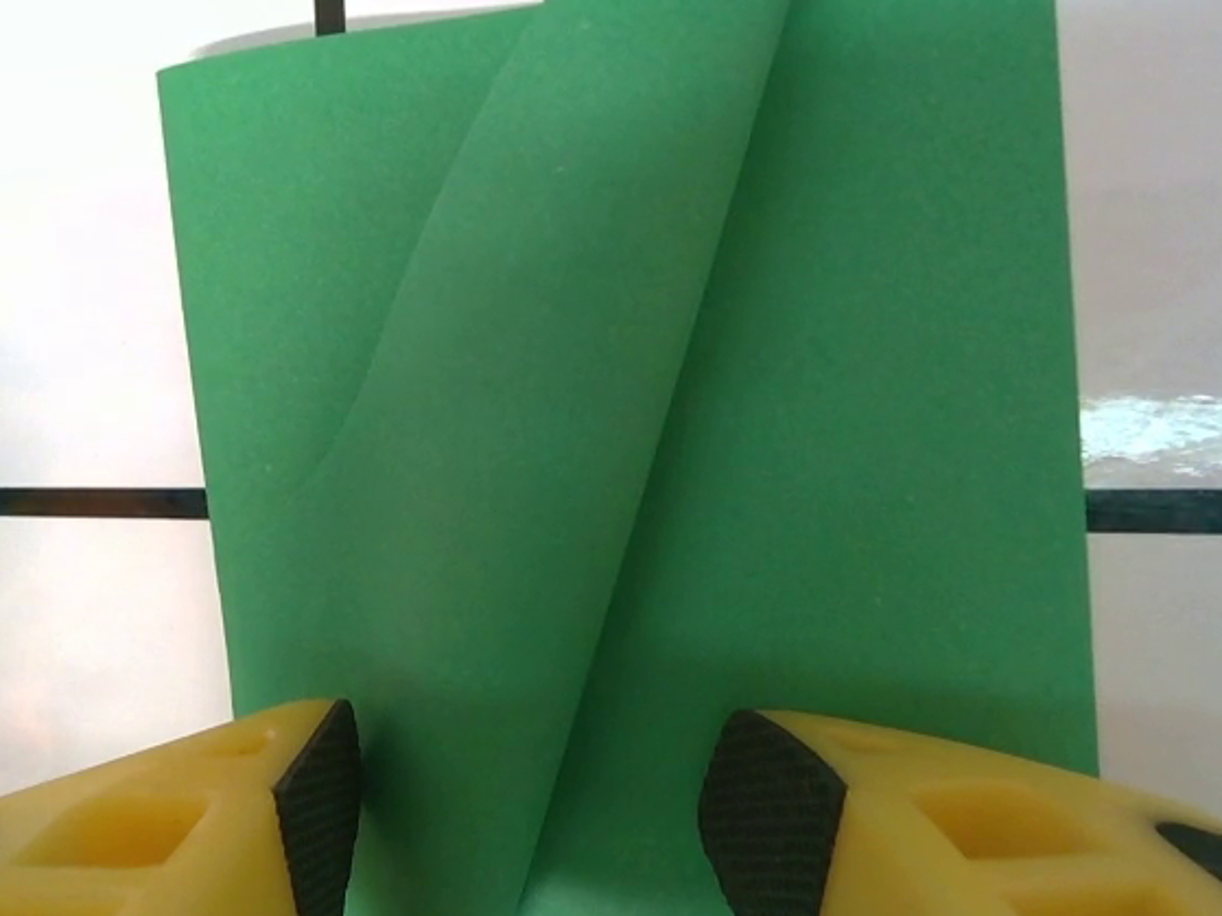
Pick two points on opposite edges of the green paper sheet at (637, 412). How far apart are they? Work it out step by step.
Real span: about 8.7 cm
Edges: (202, 438), (1073, 388)
Apparent span = sqrt((1073 - 202)^2 + (438 - 388)^2) = 872 px
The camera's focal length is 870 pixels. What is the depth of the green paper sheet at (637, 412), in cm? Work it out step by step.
Distance from the camera = focal length * real span / apparent span = 870 * 8.7 / 872 = 8.7 cm
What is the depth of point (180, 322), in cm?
9.8
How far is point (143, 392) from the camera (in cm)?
10.1
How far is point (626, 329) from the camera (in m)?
0.08
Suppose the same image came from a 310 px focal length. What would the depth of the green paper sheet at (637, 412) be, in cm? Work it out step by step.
Distance from the camera = focal length * real span / apparent span = 310 * 8.7 / 872 = 3.1 cm
